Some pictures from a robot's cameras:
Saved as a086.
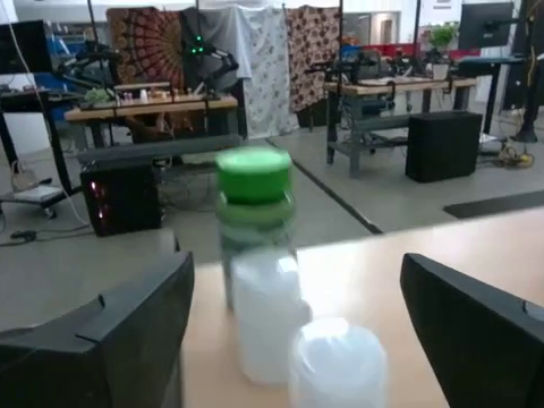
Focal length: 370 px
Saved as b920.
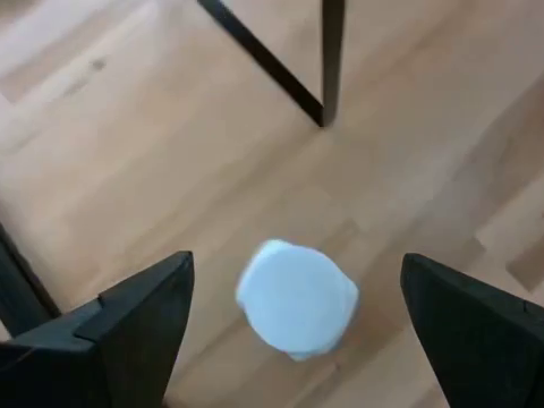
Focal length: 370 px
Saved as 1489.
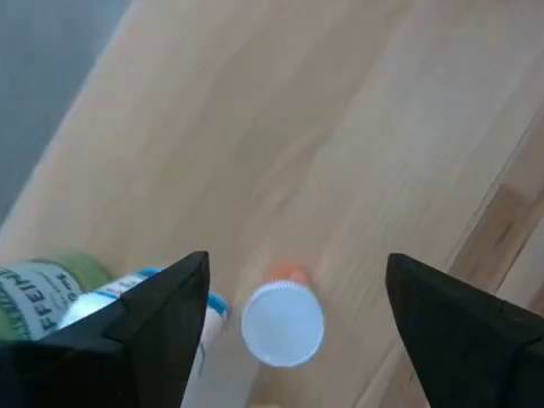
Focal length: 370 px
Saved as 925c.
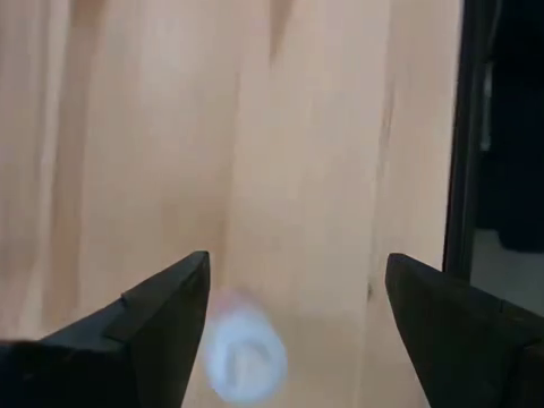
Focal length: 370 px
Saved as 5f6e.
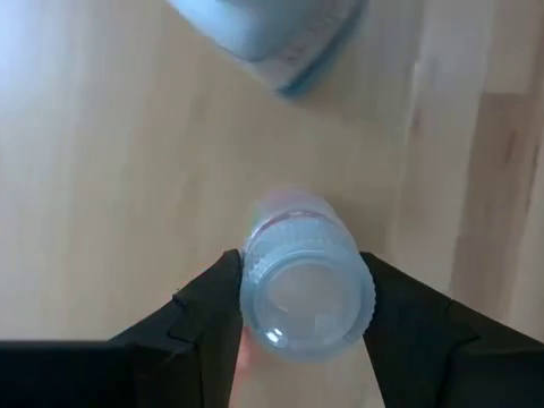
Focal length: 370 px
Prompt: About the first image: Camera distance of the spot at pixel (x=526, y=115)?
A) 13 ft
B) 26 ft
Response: A)

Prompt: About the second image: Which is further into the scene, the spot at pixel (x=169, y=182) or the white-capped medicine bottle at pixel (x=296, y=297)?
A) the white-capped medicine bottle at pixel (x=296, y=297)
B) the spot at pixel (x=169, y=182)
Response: B)

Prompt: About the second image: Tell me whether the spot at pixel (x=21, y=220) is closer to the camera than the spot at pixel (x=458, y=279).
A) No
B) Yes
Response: A)

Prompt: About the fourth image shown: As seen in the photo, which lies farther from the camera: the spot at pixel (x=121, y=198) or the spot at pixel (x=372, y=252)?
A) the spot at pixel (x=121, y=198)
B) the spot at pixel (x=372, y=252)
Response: B)

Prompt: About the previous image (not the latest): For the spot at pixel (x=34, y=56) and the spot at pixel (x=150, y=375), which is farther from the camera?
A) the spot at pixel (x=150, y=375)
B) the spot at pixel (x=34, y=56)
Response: B)

